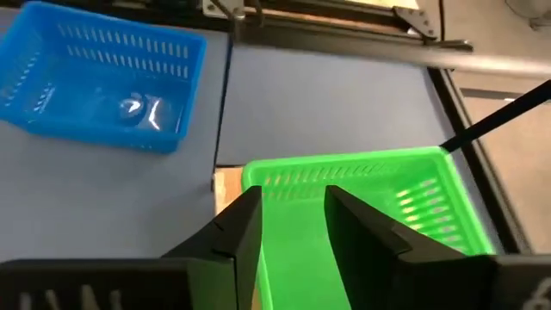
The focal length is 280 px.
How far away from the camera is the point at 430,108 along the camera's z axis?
40.9cm

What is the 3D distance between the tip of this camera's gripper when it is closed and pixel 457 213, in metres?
0.179

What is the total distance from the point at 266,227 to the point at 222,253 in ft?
0.692

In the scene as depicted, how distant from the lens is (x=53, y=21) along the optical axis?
0.275 m

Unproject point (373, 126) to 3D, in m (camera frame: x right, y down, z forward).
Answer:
(0.127, -0.040, 0.369)

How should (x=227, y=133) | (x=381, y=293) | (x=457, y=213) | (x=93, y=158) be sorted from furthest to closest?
(x=227, y=133), (x=93, y=158), (x=457, y=213), (x=381, y=293)

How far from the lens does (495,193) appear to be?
1.103ft

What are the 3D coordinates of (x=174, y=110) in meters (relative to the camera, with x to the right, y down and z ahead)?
(-0.105, -0.050, 0.312)

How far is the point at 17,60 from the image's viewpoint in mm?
251

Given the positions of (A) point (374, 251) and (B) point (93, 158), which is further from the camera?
(B) point (93, 158)

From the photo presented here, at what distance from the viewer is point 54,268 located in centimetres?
4.0

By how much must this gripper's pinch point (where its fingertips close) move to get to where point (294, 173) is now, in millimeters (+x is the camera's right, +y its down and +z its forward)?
(6, -7, 109)

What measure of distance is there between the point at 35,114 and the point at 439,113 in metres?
0.462

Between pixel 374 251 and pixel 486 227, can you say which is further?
pixel 486 227

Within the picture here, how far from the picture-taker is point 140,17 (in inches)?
14.09

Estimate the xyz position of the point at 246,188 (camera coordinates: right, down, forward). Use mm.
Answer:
(-17, 20, 191)

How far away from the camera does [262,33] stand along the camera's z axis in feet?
1.265

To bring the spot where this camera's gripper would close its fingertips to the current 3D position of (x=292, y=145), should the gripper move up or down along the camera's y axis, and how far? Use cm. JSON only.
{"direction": "up", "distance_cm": 3.2}

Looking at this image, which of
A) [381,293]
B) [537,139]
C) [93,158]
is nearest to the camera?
[381,293]

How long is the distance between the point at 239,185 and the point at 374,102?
0.781 ft

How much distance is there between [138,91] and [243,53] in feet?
0.450

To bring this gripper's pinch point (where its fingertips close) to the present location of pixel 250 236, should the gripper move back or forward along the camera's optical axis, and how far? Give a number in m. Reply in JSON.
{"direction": "back", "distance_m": 0.029}

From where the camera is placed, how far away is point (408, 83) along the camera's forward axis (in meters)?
0.422

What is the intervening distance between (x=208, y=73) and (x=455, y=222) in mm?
290

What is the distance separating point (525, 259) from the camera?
0.133 ft

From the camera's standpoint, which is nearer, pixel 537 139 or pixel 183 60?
pixel 183 60

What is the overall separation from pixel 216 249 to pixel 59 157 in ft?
0.875
